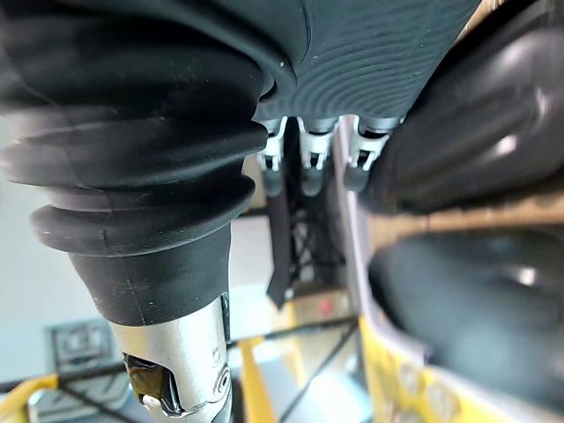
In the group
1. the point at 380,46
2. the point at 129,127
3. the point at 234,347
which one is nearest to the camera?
the point at 129,127

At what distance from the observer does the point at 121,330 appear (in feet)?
0.230

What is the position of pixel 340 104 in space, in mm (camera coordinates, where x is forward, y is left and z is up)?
(97, -24, 43)

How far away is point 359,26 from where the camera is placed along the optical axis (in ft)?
0.211

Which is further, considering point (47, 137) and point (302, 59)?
point (302, 59)

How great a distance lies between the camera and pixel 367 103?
0.324 ft

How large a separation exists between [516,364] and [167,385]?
228mm

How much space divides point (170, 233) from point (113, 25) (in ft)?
0.124

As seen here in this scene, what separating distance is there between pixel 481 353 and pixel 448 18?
0.238 metres

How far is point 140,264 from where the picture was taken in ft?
0.197

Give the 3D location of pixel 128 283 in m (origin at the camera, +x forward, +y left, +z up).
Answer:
(0.062, 0.034, -0.014)

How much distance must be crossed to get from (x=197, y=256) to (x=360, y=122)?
0.095 meters

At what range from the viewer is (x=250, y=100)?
0.064m

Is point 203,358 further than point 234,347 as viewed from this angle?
No

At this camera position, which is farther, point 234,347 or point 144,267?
point 234,347

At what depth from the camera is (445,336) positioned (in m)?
0.240

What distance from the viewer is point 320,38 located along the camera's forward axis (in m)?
0.066

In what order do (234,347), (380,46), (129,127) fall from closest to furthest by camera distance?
(129,127)
(380,46)
(234,347)

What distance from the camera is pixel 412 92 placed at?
0.096 metres

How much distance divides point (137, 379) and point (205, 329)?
2.4 centimetres

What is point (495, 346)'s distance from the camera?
195 mm

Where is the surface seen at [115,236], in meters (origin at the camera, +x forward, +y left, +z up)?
(0.053, 0.032, -0.003)
